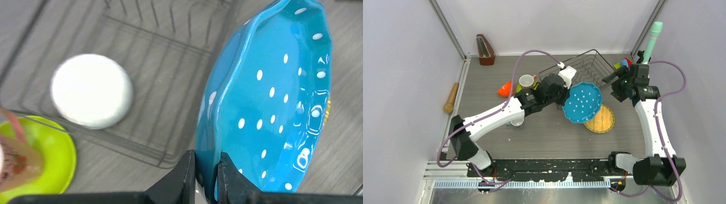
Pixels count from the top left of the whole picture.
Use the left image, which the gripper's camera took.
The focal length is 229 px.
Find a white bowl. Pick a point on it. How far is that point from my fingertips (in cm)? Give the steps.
Where the fingertips would meet: at (204, 155), depth ≈ 14.9 cm
White bowl: at (91, 98), depth ≈ 31.2 cm
Ahead = object depth - fingertip depth = 31.2 - 14.9 = 16.3 cm
Right of the fingertips ≈ -15.9 cm
Down from the fingertips ≈ -5.9 cm
Distance = sqrt(ahead^2 + right^2 + down^2) = sqrt(16.3^2 + (-15.9)^2 + (-5.9)^2) = 23.5 cm
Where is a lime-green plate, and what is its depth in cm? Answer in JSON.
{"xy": [54, 158], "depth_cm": 36.6}
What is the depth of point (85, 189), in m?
0.367
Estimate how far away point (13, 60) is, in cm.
39.5
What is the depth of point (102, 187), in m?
0.370
